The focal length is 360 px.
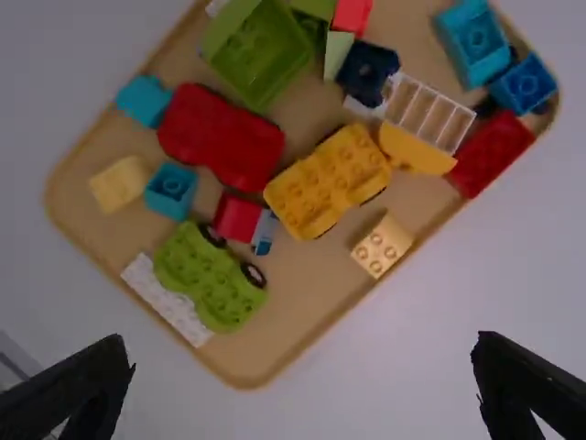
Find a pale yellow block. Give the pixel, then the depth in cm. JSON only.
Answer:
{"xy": [382, 246], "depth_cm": 29.2}

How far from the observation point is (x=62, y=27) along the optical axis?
0.299 meters

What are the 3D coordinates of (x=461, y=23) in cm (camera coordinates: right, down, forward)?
(12.0, -14.9, 26.4)

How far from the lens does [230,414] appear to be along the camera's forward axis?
348mm

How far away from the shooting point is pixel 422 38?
0.282m

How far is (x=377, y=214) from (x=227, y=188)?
0.130 metres

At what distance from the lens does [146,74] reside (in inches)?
11.71

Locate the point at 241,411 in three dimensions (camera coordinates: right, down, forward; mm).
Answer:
(-58, 183, 346)

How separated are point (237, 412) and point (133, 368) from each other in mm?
110

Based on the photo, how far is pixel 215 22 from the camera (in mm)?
237

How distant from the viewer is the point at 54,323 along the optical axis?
34.2 cm

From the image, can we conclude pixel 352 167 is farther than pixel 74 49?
No

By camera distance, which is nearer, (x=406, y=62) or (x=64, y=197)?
(x=406, y=62)

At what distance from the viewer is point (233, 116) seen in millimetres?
275

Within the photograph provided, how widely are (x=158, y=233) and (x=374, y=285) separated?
0.645ft

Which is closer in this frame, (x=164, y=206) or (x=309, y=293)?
(x=164, y=206)

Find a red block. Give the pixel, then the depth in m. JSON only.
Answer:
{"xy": [492, 152], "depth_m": 0.275}

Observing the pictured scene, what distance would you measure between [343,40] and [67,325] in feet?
1.164

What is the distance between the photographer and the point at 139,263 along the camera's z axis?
1.041ft
